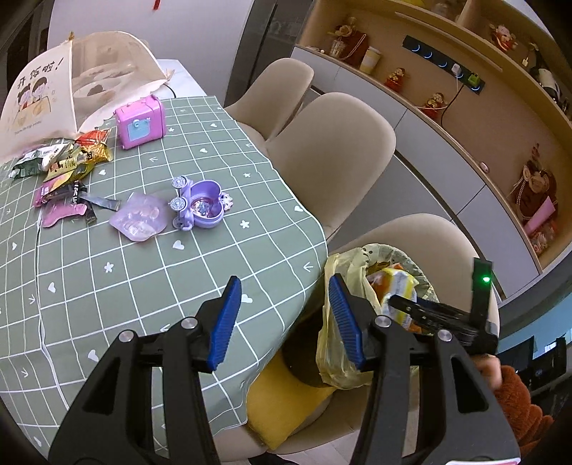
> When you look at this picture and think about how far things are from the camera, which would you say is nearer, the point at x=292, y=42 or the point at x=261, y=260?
point at x=261, y=260
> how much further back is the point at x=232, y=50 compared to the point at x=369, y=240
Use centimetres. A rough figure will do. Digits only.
107
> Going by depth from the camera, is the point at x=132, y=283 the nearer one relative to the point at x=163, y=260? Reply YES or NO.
YES
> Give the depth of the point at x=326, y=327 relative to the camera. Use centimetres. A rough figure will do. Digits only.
26
